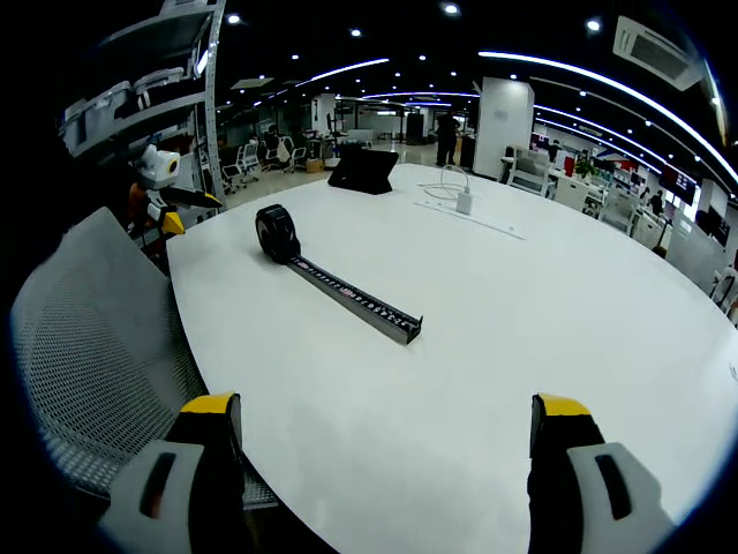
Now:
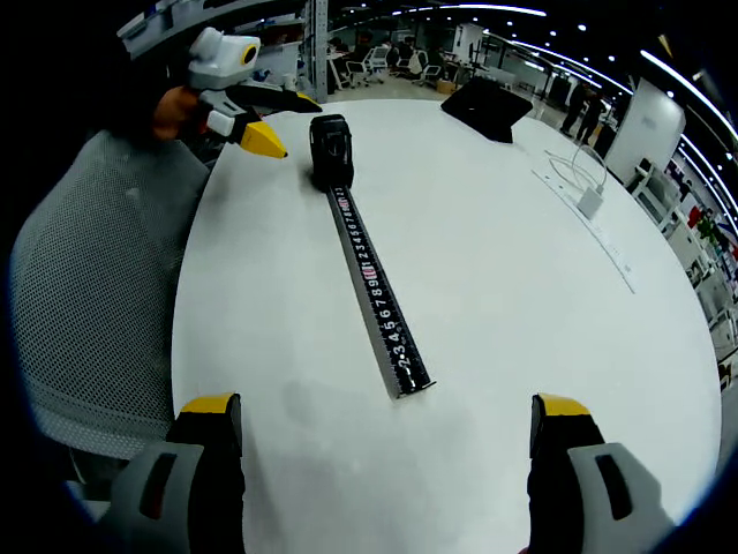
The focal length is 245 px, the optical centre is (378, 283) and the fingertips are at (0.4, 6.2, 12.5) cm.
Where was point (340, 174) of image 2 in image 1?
[291, 248]
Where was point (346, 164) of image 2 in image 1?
[292, 240]
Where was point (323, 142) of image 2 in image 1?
[275, 225]
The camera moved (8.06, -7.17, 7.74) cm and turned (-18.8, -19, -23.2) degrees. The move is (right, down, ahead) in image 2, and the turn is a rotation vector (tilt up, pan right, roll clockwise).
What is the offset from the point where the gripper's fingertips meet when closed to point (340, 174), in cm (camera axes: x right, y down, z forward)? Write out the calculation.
Match in image 1: (291, 248)
Lens distortion: small
With the camera's turn undone = (291, 248) rotated by (18.8, 19, 23.2) degrees = (408, 146)
Shift in x = 408 - 340 = 68 px
Pixels from centre = 408 - 378 = 30 px
Depth = (focal length * move right - pixels from centre * move ahead) / shift = (245 * 8.06 - 30 * 7.74) / 68 = (1974.7 - 232.2) / 68 = 1742.5 / 68 = 25.6 cm
Right of the camera ~ -4.3 cm
Down from the camera ~ -12.3 cm
Offset = (right, down, depth) - fingertips = (-4.3, -12.3, 25.6) - (0.4, 6.2, 12.5) = (-4.7, -18.5, 13.1) cm
If I closed now, would that point be between the fingertips? no
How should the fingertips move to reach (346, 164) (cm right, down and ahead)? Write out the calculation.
Match in image 1: (292, 240)
Lens distortion: small
With the camera's turn undone = (292, 240) rotated by (18.8, 19, 23.2) degrees = (412, 137)
Shift in x = 412 - 346 = 66 px
Pixels from centre = 412 - 378 = 34 px
Depth = (focal length * move right - pixels from centre * move ahead) / shift = (245 * 8.06 - 34 * 7.74) / 66 = (1974.7 - 263.16) / 66 = 1711.54 / 66 = 25.9 cm
Right of the camera ~ -3.7 cm
Down from the camera ~ -13.8 cm
Offset = (right, down, depth) - fingertips = (-3.7, -13.8, 25.9) - (0.4, 6.2, 12.5) = (-4.1, -20.0, 13.4) cm
If I closed now, would that point be between the fingertips? no
